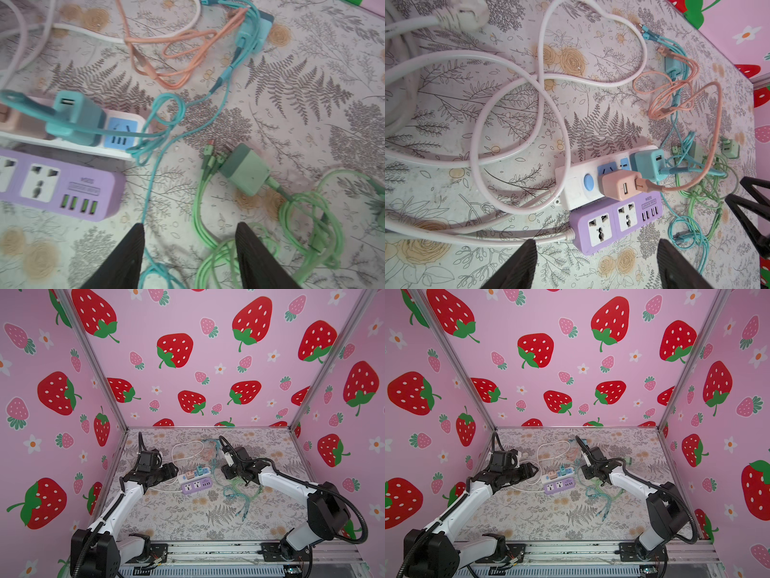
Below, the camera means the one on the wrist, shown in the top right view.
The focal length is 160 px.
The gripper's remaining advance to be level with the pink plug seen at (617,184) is 4 in.
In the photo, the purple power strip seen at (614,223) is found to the right of the gripper.
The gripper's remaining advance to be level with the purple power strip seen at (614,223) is 4 in.
